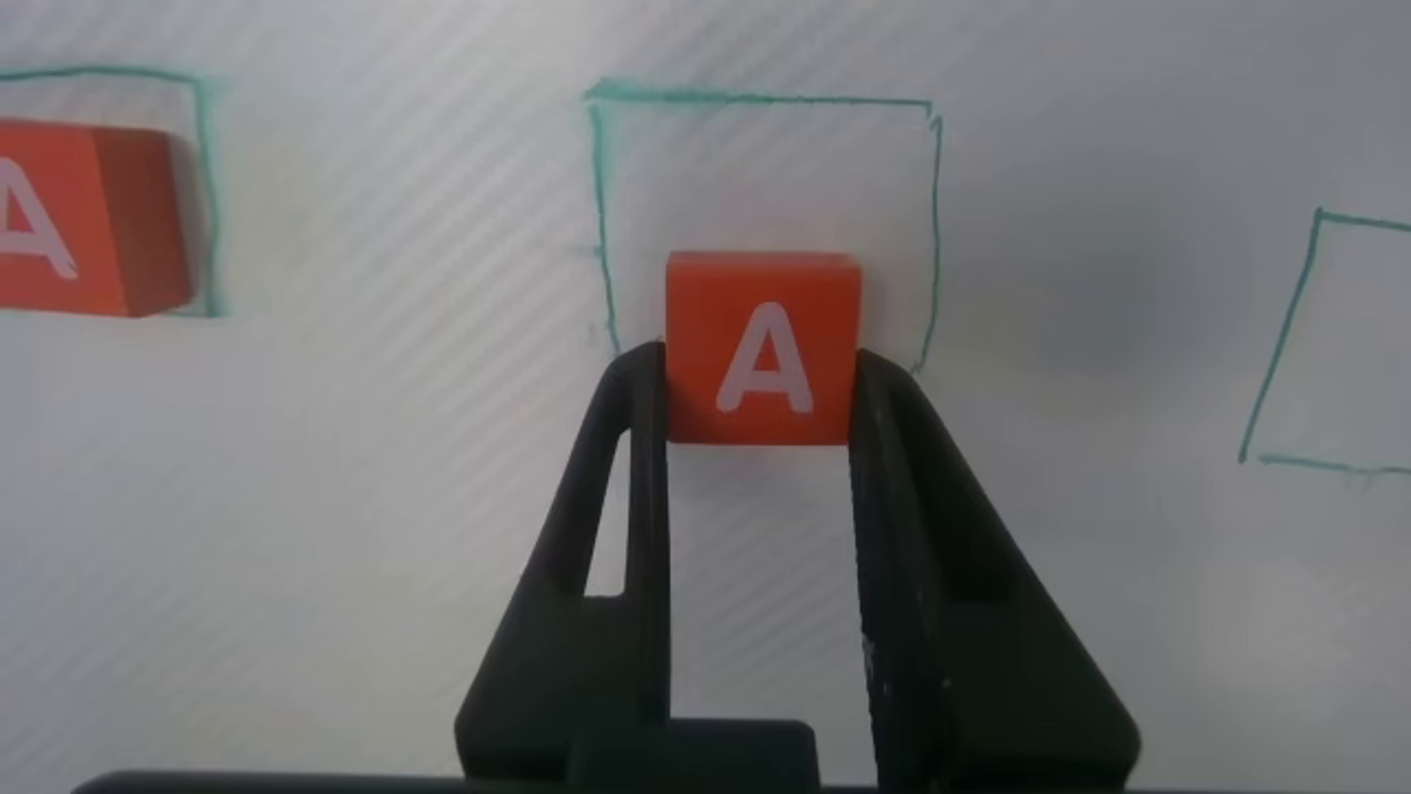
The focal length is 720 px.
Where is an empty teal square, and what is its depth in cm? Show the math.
Location: (1323, 329)
Endpoints: (1324, 467), (1354, 218)
Apparent size = sqrt((1354 - 1324)**2 + (467 - 218)**2) = 251 px
Real size ~ 4.6 cm
Depth = focal length * real size / apparent size = 720 * 4.6 / 251 = 13.2 cm
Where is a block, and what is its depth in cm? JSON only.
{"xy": [763, 347], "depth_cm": 11.2}
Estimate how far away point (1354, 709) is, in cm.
15.2
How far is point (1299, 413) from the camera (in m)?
0.13
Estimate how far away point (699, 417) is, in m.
0.12
